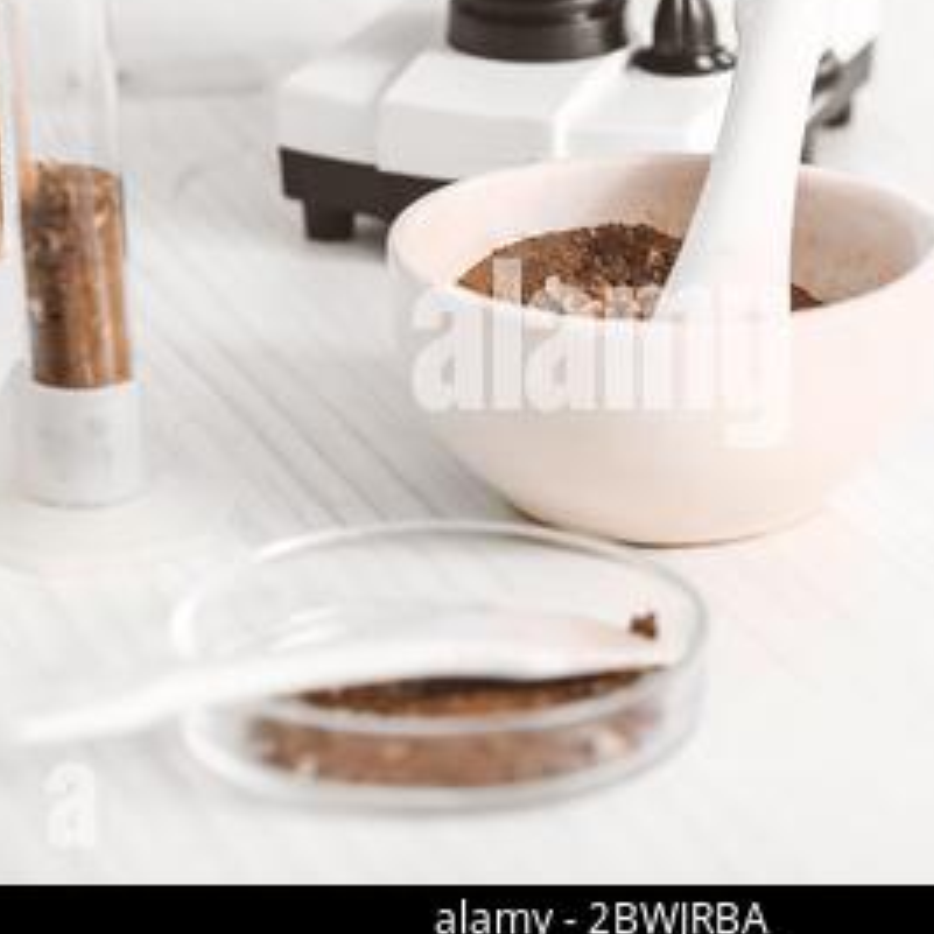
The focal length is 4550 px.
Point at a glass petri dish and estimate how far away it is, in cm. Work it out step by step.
Pixel: (411, 592)
Opposite edges: (187, 655), (697, 662)
Apparent size = sqrt((697 - 187)^2 + (662 - 655)^2) = 510 px
True size: about 9.6 cm
Depth = focal length * true size / apparent size = 4550 * 9.6 / 510 = 85.6 cm
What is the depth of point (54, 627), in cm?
90.0
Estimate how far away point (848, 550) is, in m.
0.93
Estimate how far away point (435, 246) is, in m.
0.95
